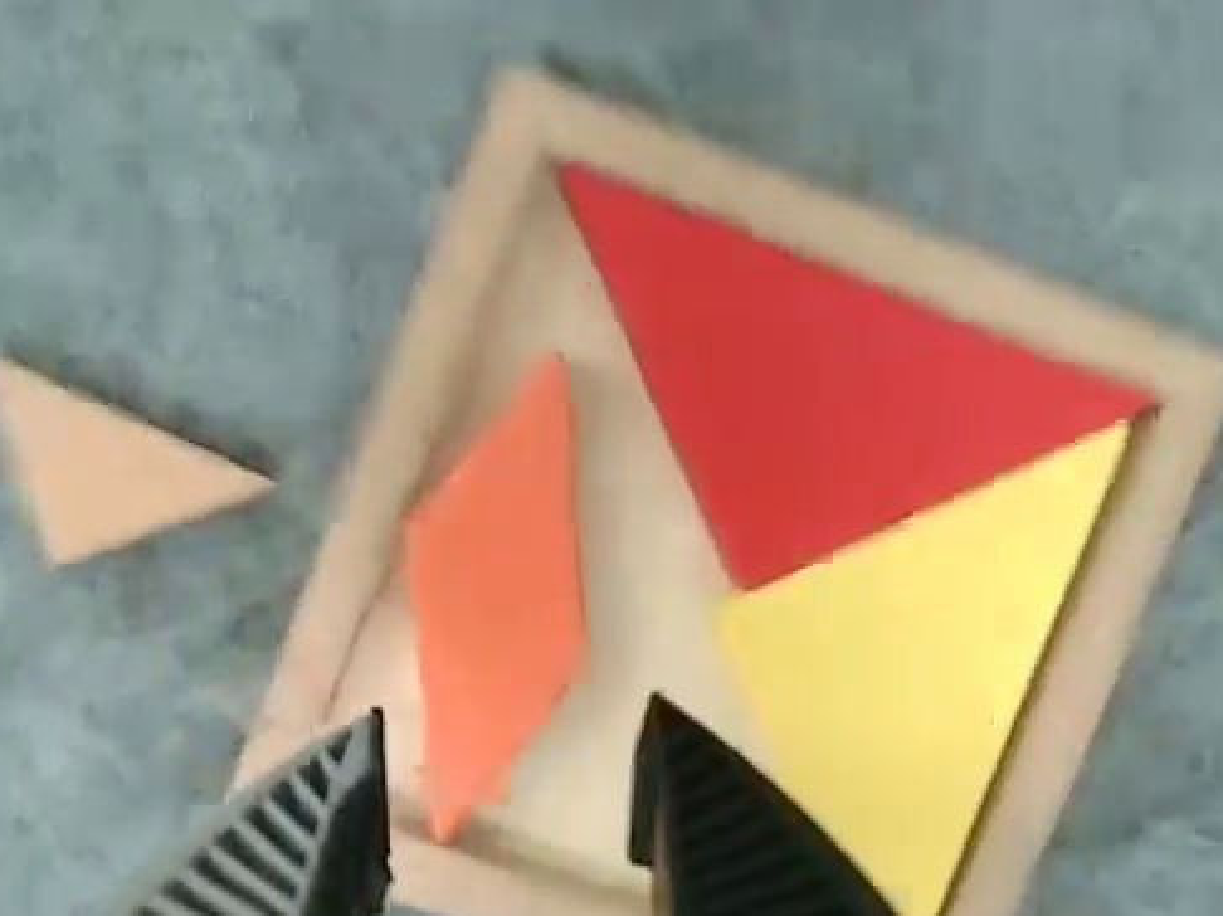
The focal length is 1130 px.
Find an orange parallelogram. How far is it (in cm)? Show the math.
Position in the image: (491, 592)
Endpoints: (407, 604), (583, 595)
Apparent size = √((583 − 407)² + (604 − 595)²) = 176 px
Actual size ≈ 2.7 cm
Distance = focal length × actual size / apparent size = 1130 × 2.7 / 176 = 17.3 cm
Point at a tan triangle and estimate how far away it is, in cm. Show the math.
Position in the image: (96, 464)
Endpoints: (64, 561), (130, 414)
Apparent size = √((130 − 64)² + (561 − 414)²) = 161 px
Actual size ≈ 2.4 cm
Distance = focal length × actual size / apparent size = 1130 × 2.4 / 161 = 16.8 cm
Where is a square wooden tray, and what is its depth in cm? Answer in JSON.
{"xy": [524, 887], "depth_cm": 18.1}
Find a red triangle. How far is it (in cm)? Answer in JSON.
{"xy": [814, 378], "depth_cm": 17.5}
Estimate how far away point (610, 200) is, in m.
0.174
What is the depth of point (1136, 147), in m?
0.183
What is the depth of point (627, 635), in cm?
18.0
